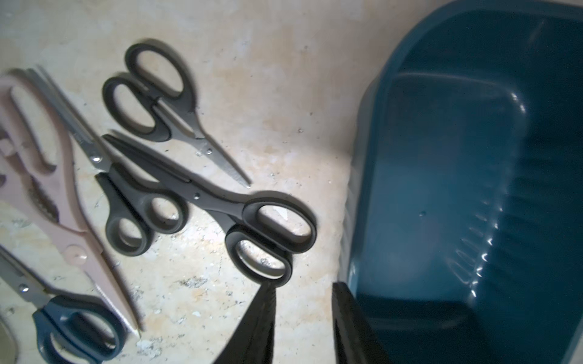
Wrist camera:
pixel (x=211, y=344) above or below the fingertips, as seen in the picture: below
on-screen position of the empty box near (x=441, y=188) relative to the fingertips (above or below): above
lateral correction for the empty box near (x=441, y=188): right
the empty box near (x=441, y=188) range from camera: 17.3 centimeters
